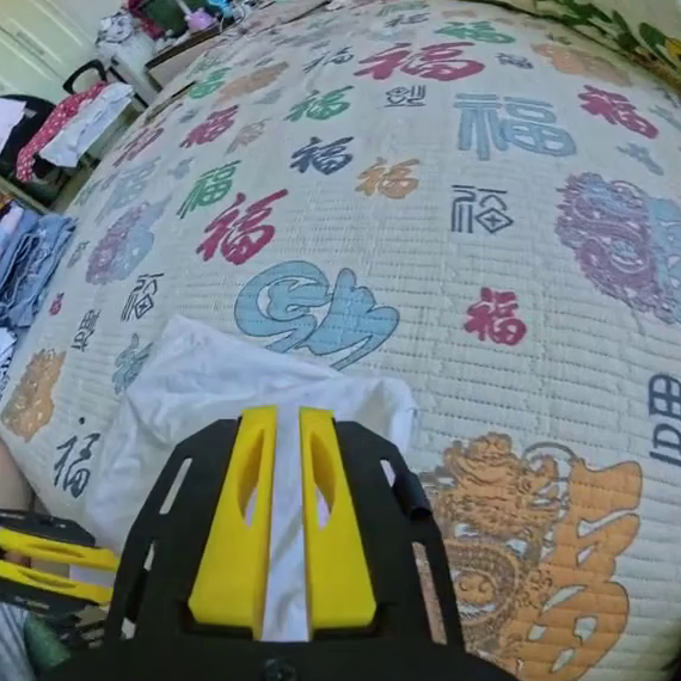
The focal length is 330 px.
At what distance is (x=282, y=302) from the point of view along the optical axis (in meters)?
0.277

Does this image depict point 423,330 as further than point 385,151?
No

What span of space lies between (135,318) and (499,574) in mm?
410

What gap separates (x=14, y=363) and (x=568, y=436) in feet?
2.555

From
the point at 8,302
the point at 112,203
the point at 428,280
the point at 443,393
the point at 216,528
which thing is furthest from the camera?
the point at 112,203

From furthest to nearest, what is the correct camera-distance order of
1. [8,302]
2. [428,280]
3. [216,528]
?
[8,302] → [428,280] → [216,528]

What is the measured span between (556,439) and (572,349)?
61mm

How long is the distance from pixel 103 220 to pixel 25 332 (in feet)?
0.862

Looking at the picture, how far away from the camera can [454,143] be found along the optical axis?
31.0 centimetres

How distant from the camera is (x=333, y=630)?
0.155 ft

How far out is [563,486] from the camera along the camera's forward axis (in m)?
0.163

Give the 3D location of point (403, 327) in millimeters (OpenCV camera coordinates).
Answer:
(44, -10, 238)

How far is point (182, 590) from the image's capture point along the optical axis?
47 mm

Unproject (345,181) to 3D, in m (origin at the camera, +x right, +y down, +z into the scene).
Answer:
(0.009, -0.159, 0.323)

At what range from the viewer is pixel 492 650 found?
0.419 feet

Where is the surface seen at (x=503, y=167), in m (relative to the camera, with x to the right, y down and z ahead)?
(0.153, -0.165, 0.281)

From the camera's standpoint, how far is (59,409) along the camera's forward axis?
326 millimetres

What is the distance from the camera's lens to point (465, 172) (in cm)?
28.8

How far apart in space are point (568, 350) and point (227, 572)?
0.754ft

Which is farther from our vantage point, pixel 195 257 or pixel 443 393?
pixel 195 257

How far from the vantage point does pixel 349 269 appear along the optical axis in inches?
10.76

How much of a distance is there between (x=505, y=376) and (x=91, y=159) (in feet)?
5.950
